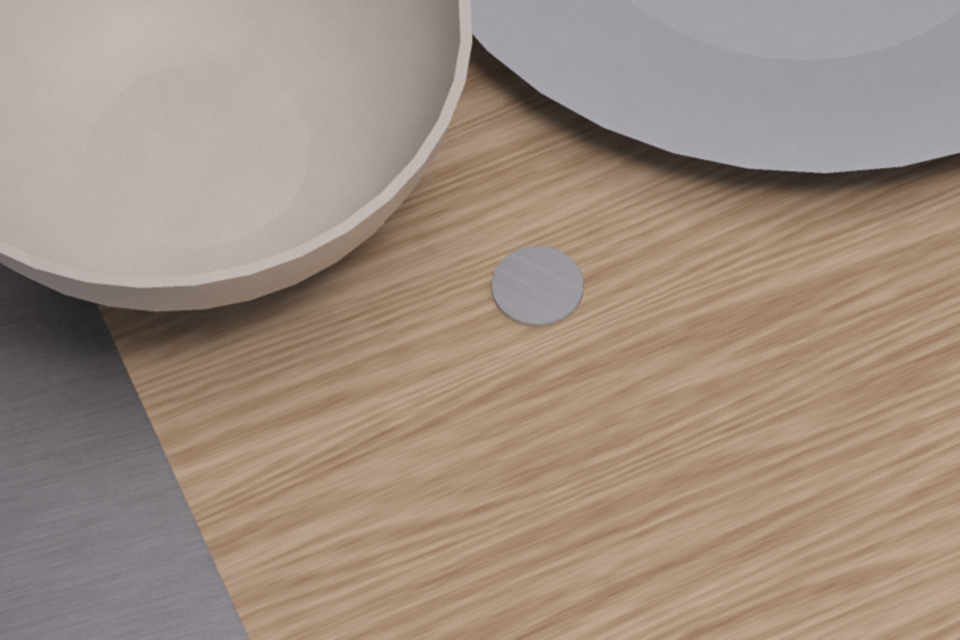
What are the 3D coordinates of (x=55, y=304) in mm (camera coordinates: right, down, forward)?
(-116, -4, 727)

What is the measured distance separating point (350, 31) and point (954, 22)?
17.2cm

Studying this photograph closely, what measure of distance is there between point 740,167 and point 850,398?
7.8 cm

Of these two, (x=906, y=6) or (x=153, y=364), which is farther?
(x=906, y=6)

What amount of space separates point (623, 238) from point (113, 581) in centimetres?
16.8

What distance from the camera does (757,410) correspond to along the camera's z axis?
27.75 inches

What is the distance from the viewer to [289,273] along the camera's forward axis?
2.200ft

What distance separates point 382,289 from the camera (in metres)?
0.726

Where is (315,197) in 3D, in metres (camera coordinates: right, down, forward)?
(-0.045, -0.034, 0.736)

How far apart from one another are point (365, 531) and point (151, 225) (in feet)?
0.362

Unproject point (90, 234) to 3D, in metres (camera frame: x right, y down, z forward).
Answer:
(-0.107, -0.023, 0.731)

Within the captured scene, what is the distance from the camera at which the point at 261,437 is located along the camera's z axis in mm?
704

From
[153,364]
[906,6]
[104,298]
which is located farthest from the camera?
[906,6]

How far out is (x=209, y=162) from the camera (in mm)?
744

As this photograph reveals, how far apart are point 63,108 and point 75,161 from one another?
0.018 meters

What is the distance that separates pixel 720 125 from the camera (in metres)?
0.732

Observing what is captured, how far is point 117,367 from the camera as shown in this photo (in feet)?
2.349

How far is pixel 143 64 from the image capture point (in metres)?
0.761

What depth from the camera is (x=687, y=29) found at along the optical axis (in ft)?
2.508

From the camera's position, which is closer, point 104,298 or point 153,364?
point 104,298

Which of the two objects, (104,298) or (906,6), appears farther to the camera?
(906,6)

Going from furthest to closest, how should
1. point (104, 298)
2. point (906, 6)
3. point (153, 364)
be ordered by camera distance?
point (906, 6), point (153, 364), point (104, 298)

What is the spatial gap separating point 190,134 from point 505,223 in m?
0.093
